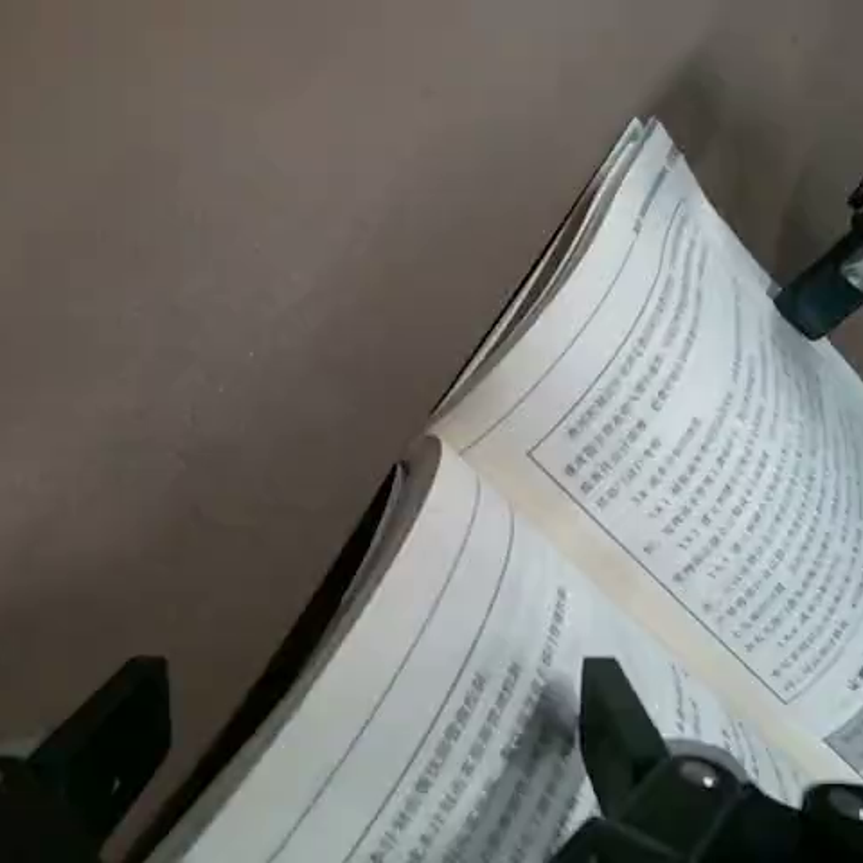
From the wrist camera view, how far is the book from the fingertips?
Answer:
92 millimeters.
